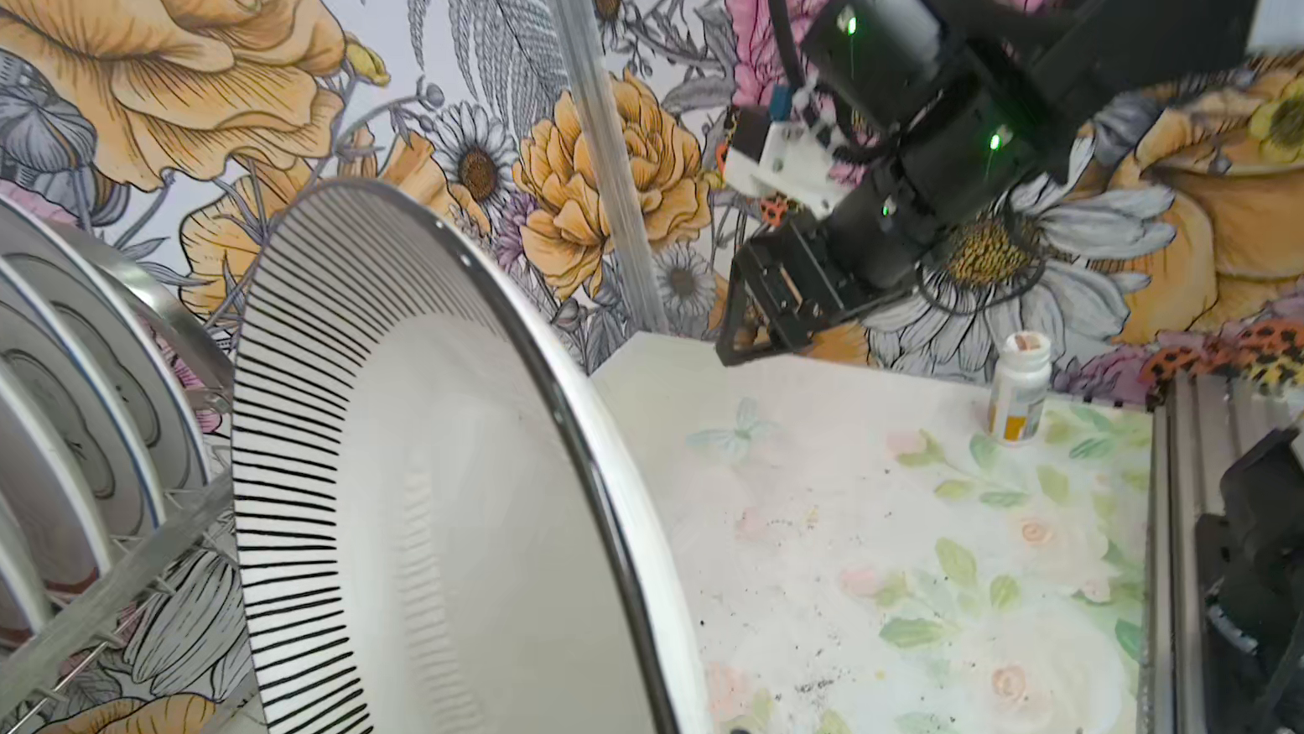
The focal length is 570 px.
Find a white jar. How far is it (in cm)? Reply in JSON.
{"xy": [1025, 352], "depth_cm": 55.3}
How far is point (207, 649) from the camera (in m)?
0.528
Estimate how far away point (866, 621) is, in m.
0.498
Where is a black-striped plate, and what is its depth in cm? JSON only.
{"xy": [421, 684], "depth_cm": 19.2}
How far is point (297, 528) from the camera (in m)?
0.188
